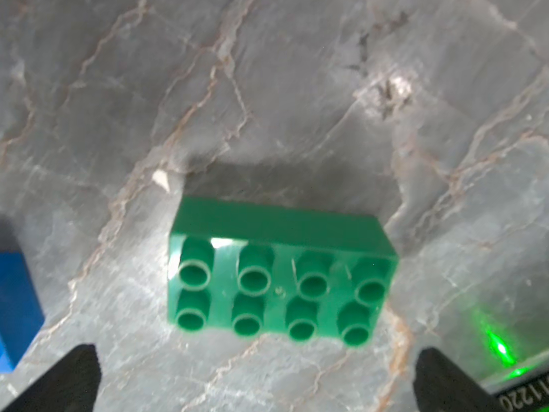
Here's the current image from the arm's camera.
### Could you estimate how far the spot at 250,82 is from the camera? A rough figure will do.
Around 89 millimeters.

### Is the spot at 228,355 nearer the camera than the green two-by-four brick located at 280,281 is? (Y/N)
N.

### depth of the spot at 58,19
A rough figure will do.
Around 78 millimeters.

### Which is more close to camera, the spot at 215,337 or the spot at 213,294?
The spot at 213,294.

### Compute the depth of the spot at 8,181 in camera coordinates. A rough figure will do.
Around 100 millimeters.

